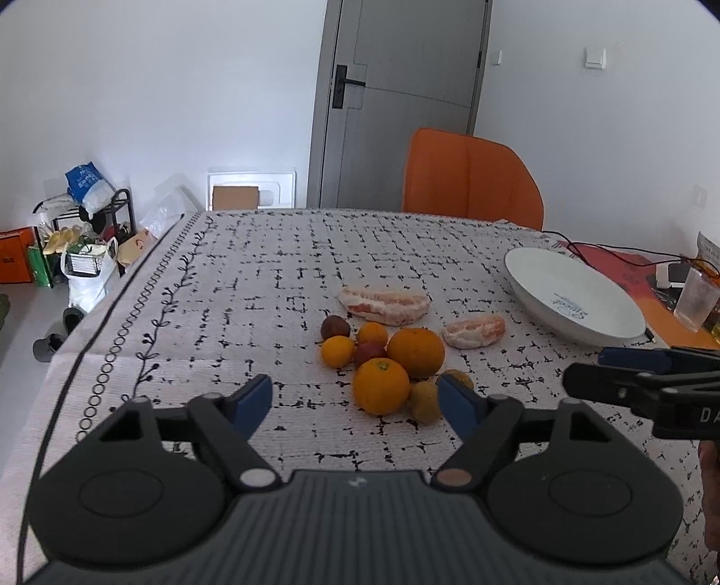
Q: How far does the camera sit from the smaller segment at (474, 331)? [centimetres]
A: ~27.5cm
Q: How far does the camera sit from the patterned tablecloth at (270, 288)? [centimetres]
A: ~31.7cm
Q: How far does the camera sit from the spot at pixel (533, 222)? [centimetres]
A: ~84.6cm
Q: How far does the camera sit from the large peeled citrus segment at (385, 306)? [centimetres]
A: ~28.9cm
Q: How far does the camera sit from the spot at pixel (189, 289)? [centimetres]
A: ~30.4cm
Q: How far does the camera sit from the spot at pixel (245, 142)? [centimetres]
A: ~146.3cm
